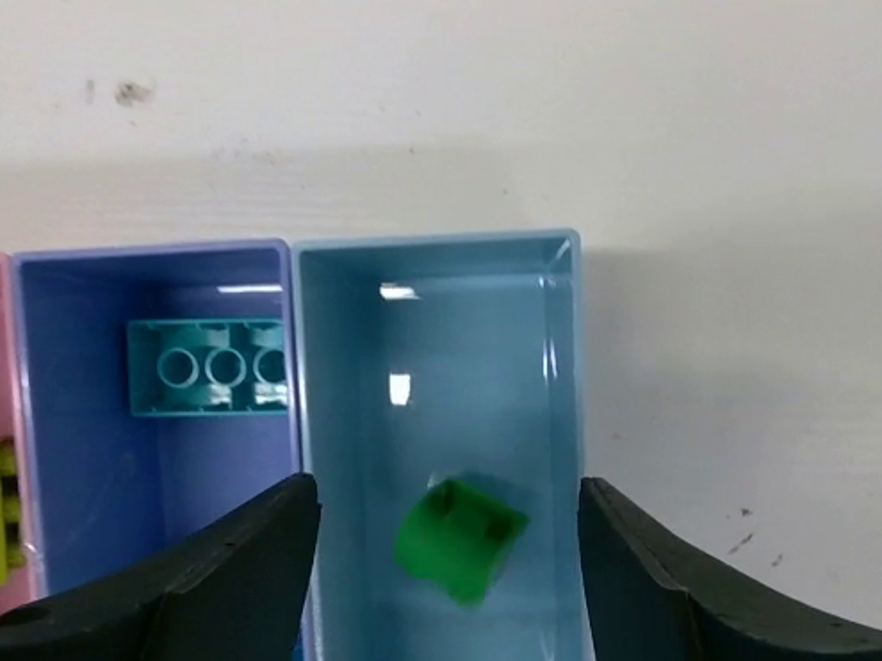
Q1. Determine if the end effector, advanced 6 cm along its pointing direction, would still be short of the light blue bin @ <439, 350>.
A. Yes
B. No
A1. A. Yes

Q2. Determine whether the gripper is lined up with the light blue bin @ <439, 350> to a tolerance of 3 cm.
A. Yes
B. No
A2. B. No

